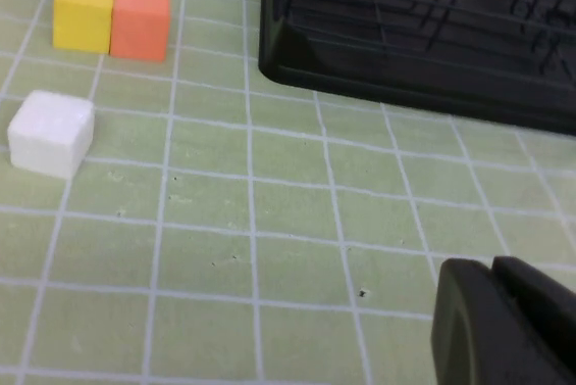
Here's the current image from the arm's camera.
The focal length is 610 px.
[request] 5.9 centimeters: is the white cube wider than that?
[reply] no
